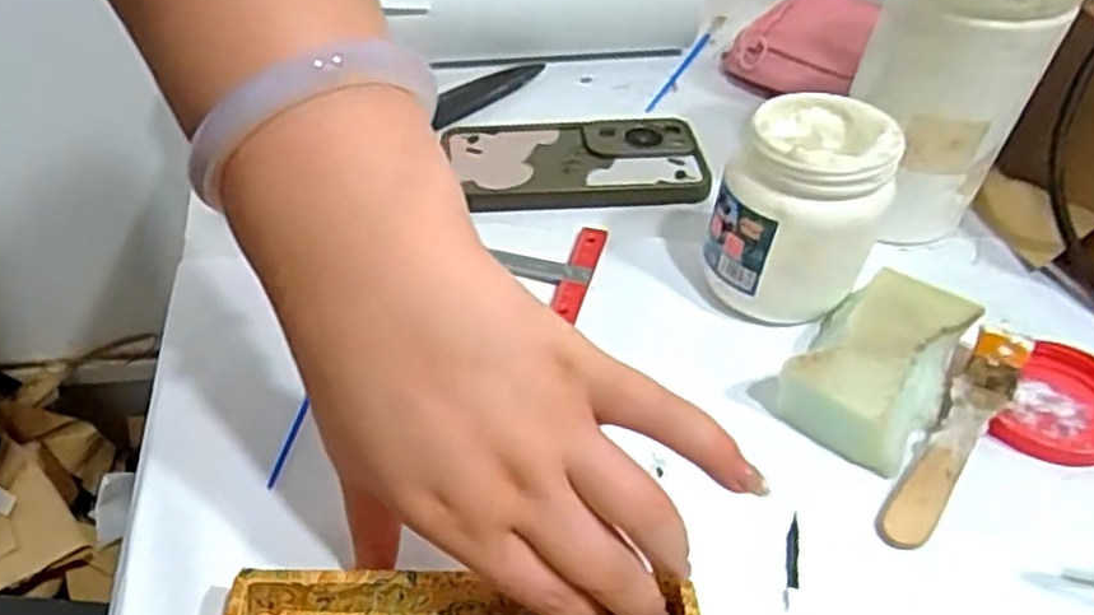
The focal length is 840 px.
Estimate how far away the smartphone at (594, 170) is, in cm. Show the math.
Edges: (453, 170), (706, 160)
Physical size across the line of sight ≈ 16.0 cm
Apparent size = √((706 - 453)² + (170 - 160)²) = 253 px
Depth = focal length · physical size / apparent size = 840 · 16.0 / 253 = 53.1 cm
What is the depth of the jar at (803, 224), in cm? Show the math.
Edges: (844, 96), (753, 322)
Physical size across the line of sight ≈ 12.3 cm
Apparent size = √((844 - 753)² + (322 - 96)²) = 244 px
Depth = focal length · physical size / apparent size = 840 · 12.3 / 244 = 42.3 cm
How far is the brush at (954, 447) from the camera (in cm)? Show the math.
Edges: (1011, 335), (893, 549)
Physical size across the line of sight ≈ 10.9 cm
Apparent size = √((1011 - 893)² + (549 - 335)²) = 244 px
Depth = focal length · physical size / apparent size = 840 · 10.9 / 244 = 37.5 cm
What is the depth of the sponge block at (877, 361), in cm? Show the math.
Edges: (916, 279), (829, 451)
Physical size across the line of sight ≈ 9.0 cm
Apparent size = √((916 - 829)² + (451 - 279)²) = 193 px
Depth = focal length · physical size / apparent size = 840 · 9.0 / 193 = 39.2 cm
